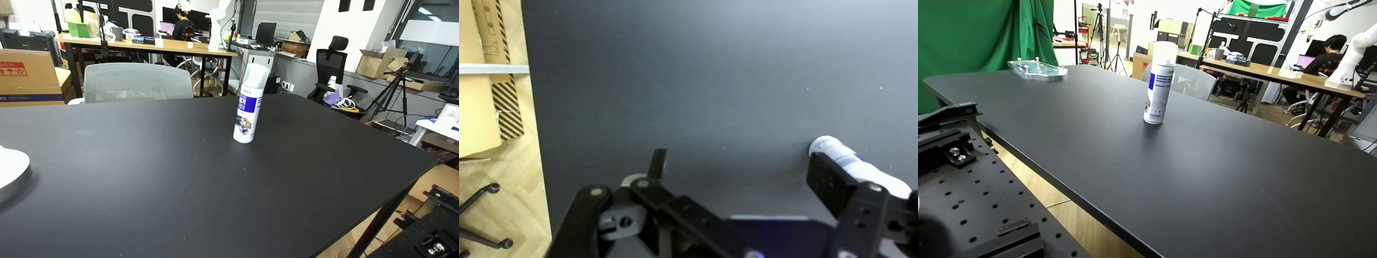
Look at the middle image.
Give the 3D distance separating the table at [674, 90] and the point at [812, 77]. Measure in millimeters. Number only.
262
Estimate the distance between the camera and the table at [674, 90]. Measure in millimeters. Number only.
533
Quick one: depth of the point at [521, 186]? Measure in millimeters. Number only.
1716
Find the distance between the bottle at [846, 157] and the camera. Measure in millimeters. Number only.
401
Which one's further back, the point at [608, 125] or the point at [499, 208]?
point at [499, 208]
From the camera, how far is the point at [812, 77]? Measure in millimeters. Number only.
482
